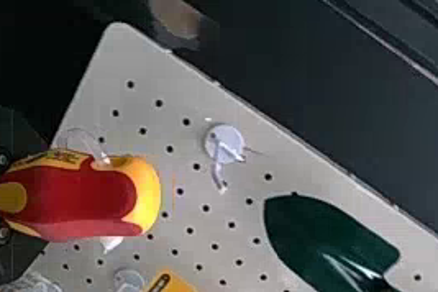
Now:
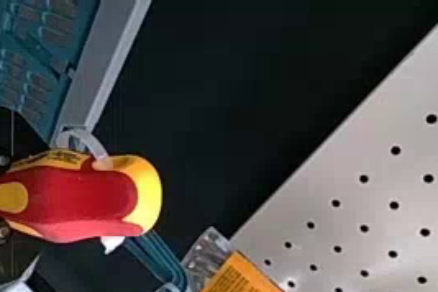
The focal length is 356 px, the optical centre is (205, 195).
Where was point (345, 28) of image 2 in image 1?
[57, 55]
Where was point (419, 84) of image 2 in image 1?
[101, 91]
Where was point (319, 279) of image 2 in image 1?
[84, 257]
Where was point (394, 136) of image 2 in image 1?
[98, 131]
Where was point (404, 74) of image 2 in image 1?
[90, 85]
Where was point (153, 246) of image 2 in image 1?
out of view
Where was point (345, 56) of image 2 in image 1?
[63, 76]
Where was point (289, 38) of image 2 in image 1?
[20, 65]
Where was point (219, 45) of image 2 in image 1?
out of view
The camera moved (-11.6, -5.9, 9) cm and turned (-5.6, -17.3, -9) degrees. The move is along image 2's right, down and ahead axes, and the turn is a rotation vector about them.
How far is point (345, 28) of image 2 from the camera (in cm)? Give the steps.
Match in image 1: (57, 55)
Lens distortion: small
With the camera's turn undone = (57, 55) rotated by (5.6, 17.3, 9) degrees = (193, 11)
Disparity in x = 193 − 345 = -152 px
Pixels from centre = 193 − 205 = -12 px
Depth = (focal length × move right − pixels from centre × move ahead) / disparity = (356 × (-11.6) − (-12) × 9) / (-152) = (-4129.6 − (-108)) / (-152) = -4021.6 / (-152) = 26.5 cm
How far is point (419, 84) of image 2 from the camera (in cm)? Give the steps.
Match in image 1: (101, 91)
Lens distortion: small
With the camera's turn undone = (101, 91) rotated by (5.6, 17.3, 9) degrees = (229, 49)
Disparity in x = 229 − 419 = -190 px
Pixels from centre = 229 − 205 = 24 px
Depth = (focal length × move right − pixels from centre × move ahead) / disparity = (356 × (-11.6) − 24 × 9) / (-190) = (-4129.6 − 216) / (-190) = -4345.6 / (-190) = 22.9 cm
